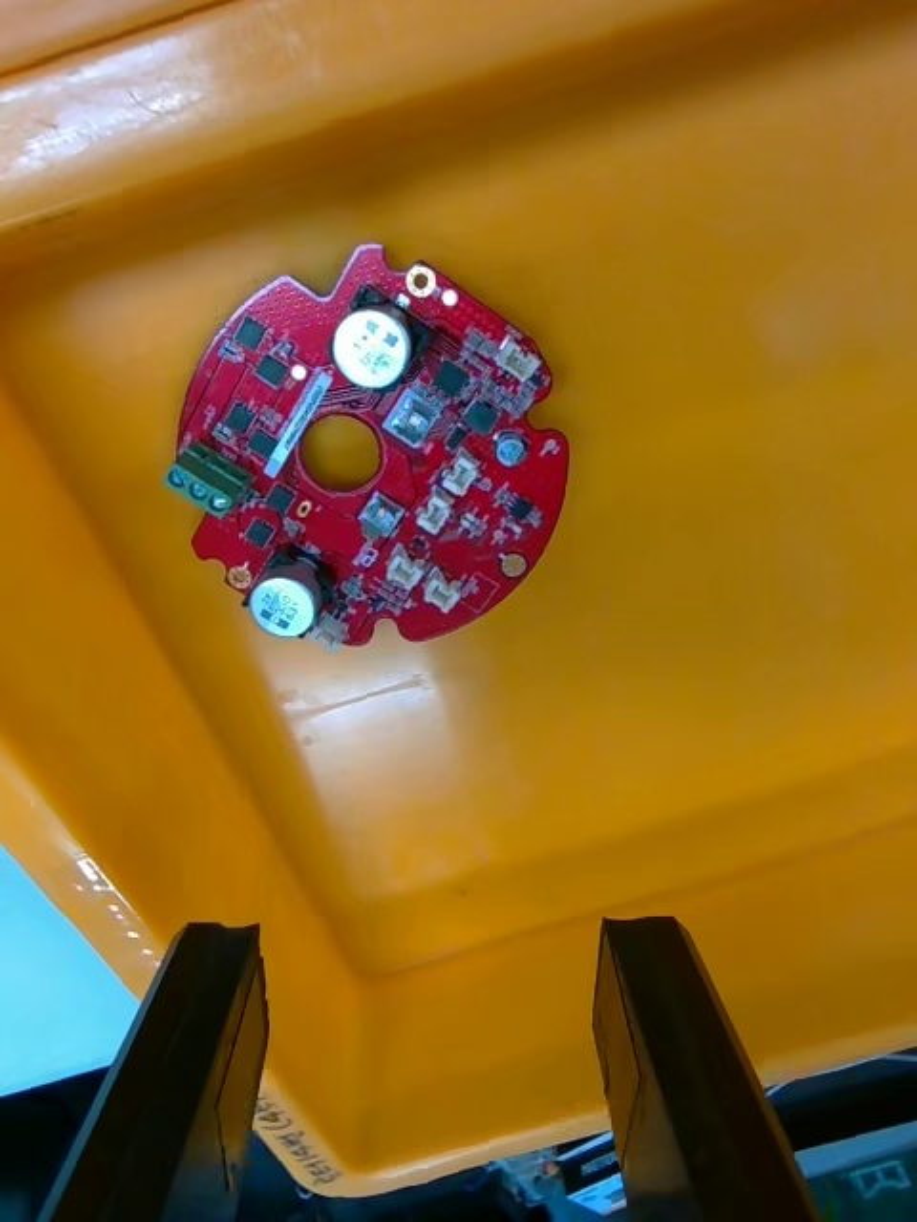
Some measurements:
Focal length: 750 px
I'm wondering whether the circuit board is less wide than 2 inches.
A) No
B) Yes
A

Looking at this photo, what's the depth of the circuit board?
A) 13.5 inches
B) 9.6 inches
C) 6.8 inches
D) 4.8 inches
C

